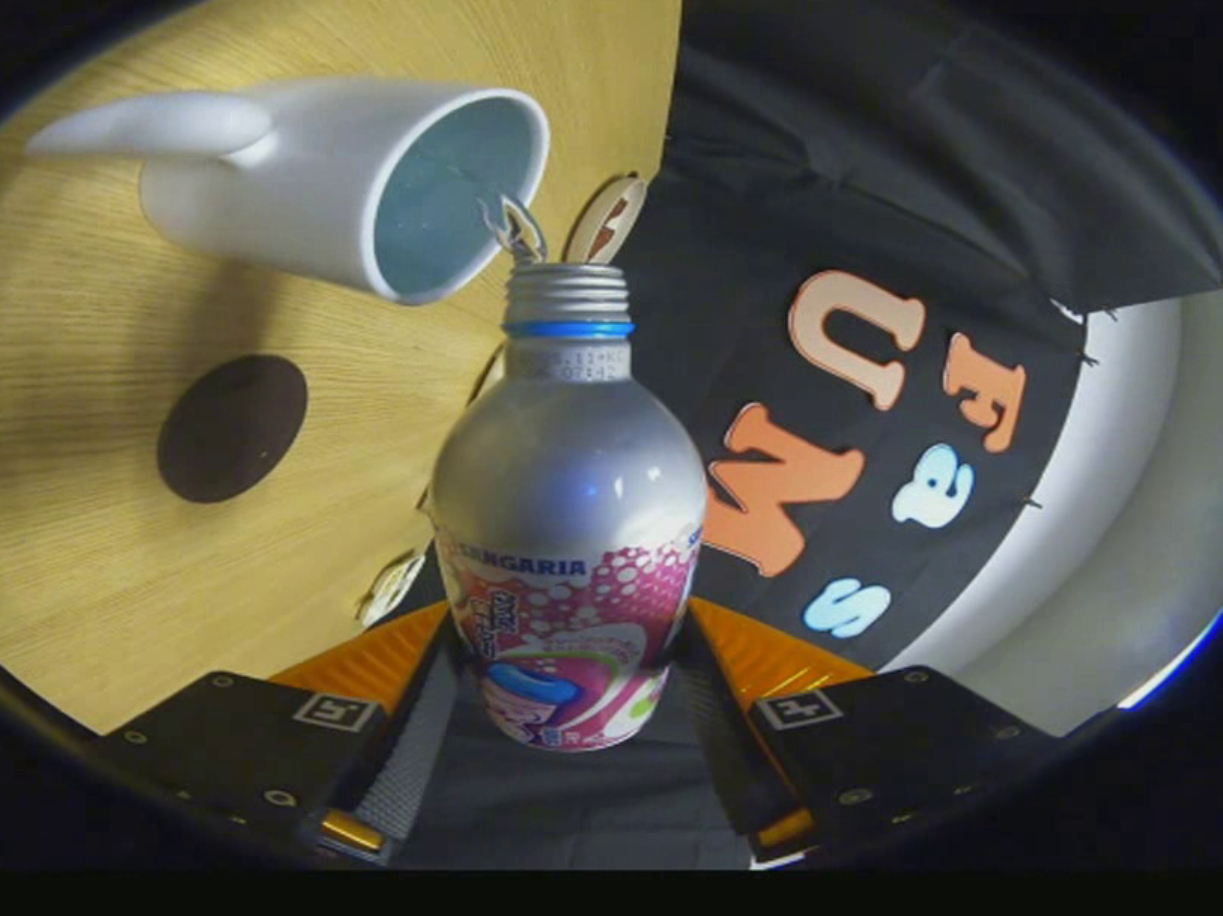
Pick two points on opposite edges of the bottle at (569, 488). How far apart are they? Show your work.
Actual span ≈ 5.9 cm
Edges: (439, 452), (701, 525)
Apparent span = sqrt((701 - 439)^2 + (525 - 452)^2) = 272 px
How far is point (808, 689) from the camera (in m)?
0.08
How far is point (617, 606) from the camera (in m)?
0.10
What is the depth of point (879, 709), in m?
0.06
